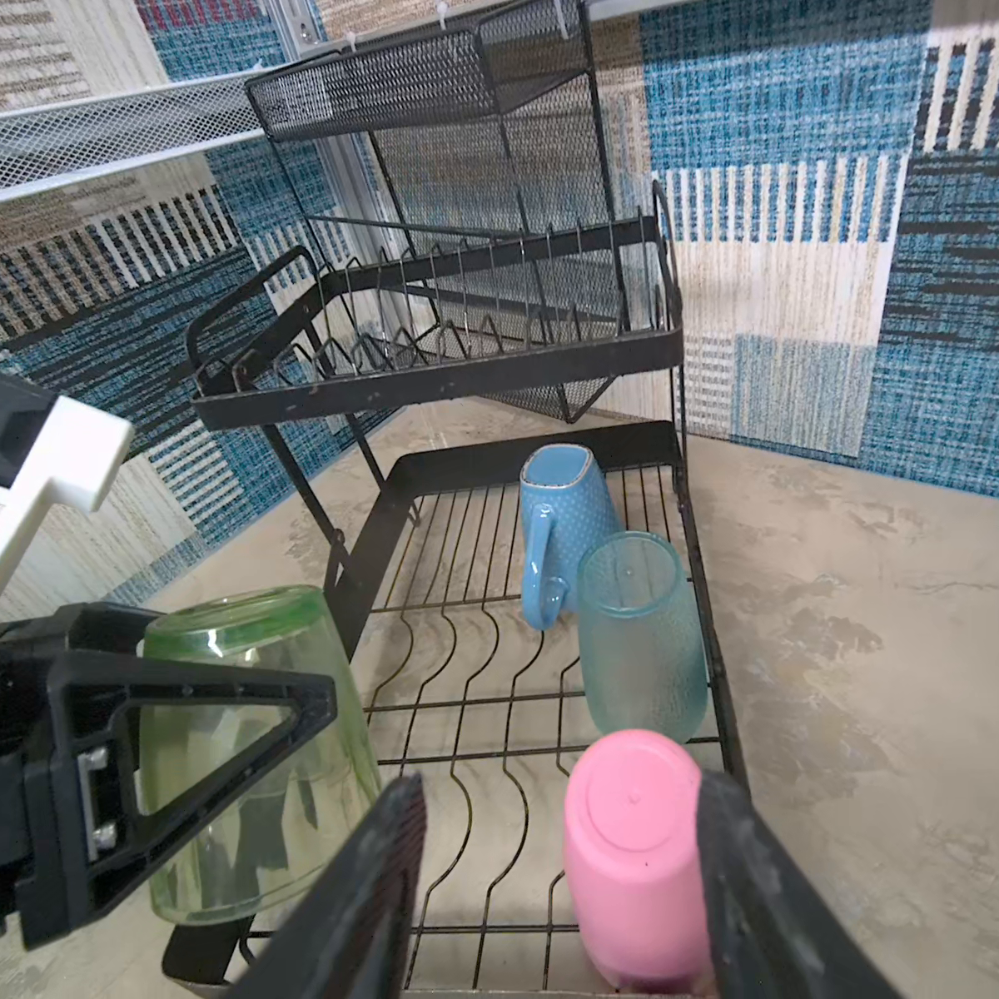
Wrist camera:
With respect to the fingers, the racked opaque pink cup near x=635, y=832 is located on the right.
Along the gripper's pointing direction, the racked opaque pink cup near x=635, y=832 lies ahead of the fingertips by 8.3 cm.
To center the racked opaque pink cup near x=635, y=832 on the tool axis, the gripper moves 2.9 cm to the right and 12.6 cm down.
